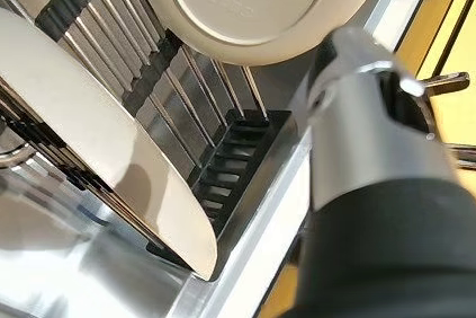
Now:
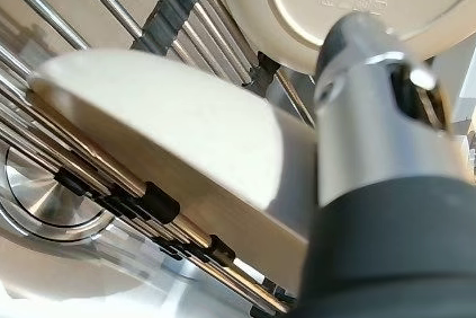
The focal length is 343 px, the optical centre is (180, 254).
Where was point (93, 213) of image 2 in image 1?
[14, 145]
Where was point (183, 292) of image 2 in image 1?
[97, 234]
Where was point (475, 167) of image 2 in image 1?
hidden
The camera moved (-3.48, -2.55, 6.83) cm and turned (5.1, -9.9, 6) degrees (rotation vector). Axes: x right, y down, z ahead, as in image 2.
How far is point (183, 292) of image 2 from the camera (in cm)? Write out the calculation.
Same point in image 1: (97, 234)
Lens distortion: small
Corrected for the turn = (97, 234) rotated by (-5.1, 9.9, -6) degrees = (158, 270)
Parallax in x = 158 - 183 = -25 px
Pixels from centre = 158 - 180 = -22 px
Depth = (focal length · move right - pixels from centre · move ahead) / parallax = (343 · (-3.48) - (-22) · 6.83) / (-25) = (-1193.64 - (-150.26)) / (-25) = -1043.38 / (-25) = 41.7 cm
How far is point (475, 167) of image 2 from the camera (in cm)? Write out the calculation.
Same point in image 1: hidden, so can't triangulate
Depth ≈ 31.6 cm
